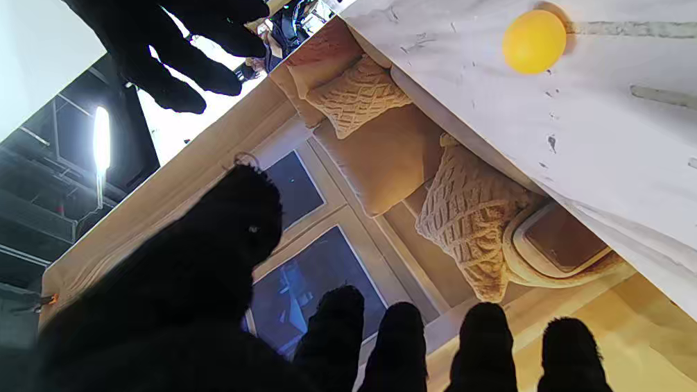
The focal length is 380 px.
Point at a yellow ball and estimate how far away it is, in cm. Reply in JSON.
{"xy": [533, 44], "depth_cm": 24.1}
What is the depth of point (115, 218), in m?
1.029
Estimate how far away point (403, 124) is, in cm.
76.5
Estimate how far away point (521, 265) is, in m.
0.513
